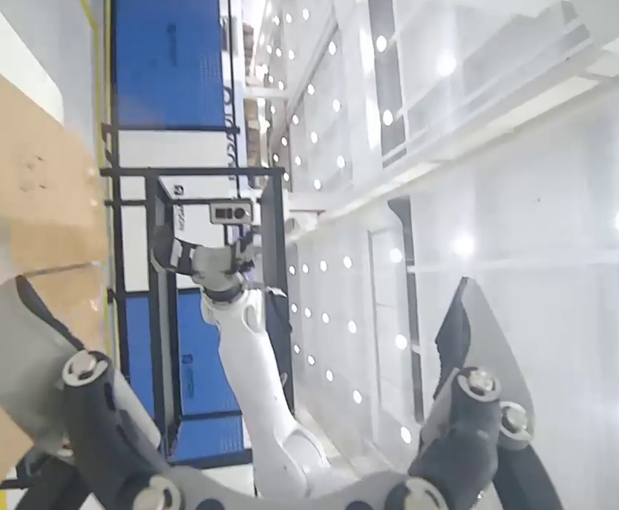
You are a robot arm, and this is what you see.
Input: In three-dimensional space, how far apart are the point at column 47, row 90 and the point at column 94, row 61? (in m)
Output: 2.8 m
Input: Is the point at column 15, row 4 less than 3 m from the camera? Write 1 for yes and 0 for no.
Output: 1
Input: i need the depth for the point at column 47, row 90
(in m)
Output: 0.6 m
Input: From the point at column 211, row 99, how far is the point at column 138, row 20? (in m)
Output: 0.9 m
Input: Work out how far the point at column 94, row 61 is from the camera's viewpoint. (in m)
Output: 2.8 m
